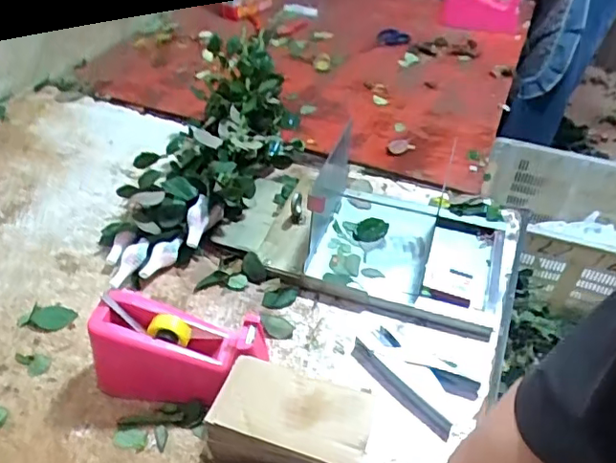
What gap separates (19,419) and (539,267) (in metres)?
1.47

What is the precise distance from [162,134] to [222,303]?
468mm

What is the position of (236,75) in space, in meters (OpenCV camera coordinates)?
(-0.148, -0.325, 1.163)

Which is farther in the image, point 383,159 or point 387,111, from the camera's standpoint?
point 387,111

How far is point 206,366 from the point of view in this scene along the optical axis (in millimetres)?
618

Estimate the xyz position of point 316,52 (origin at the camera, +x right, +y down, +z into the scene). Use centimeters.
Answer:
(1.9, -41.2, 128.8)

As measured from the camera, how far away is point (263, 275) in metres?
0.80

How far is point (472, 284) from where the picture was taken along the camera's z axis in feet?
2.70

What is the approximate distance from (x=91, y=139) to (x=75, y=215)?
0.20 meters

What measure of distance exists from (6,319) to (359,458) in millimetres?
513

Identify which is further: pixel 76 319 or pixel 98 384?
pixel 76 319

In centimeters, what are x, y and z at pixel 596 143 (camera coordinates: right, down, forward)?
(124.7, -37.9, 242.4)

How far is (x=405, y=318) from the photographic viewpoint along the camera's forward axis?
756mm

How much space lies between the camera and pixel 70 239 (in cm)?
85.4

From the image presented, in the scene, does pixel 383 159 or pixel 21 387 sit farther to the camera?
pixel 383 159

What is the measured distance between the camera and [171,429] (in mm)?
629

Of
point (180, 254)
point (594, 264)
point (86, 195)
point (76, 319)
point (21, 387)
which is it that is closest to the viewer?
point (21, 387)

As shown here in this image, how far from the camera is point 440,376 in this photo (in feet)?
2.24

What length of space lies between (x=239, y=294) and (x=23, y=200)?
41.5 cm

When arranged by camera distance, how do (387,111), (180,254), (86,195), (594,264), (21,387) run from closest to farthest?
(21,387) < (180,254) < (86,195) < (387,111) < (594,264)

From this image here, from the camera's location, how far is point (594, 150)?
2.40 metres

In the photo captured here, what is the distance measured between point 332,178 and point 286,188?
8.4 cm

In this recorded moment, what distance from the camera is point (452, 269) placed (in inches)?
32.47
